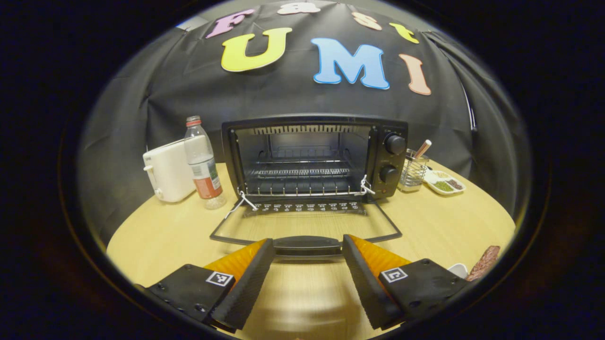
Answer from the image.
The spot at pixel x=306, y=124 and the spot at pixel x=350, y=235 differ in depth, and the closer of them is the spot at pixel x=350, y=235.
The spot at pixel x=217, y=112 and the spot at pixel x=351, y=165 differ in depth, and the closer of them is the spot at pixel x=351, y=165.
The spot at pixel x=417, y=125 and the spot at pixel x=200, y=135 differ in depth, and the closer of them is the spot at pixel x=200, y=135.
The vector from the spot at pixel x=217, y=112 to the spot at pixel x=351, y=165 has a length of 0.614 m.
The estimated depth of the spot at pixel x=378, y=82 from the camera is 0.506 m.
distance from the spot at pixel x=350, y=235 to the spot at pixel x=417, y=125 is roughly 0.771 m
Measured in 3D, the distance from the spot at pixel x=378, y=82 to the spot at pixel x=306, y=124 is 0.571 m.
